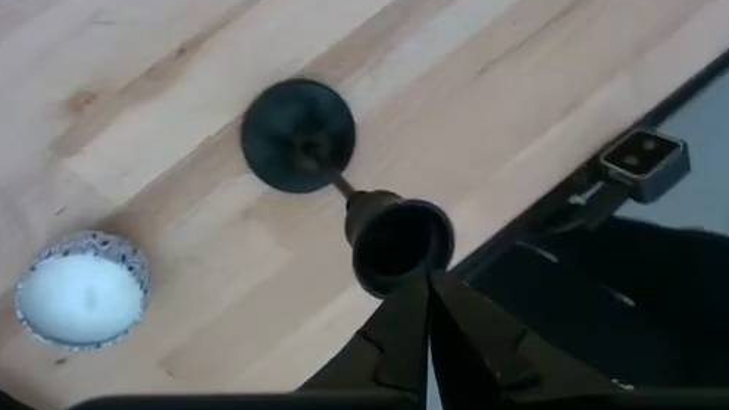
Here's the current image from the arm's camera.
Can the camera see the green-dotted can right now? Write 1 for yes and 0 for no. 0
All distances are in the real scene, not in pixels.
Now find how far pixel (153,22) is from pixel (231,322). 190 mm
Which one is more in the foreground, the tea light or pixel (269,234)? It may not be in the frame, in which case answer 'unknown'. the tea light
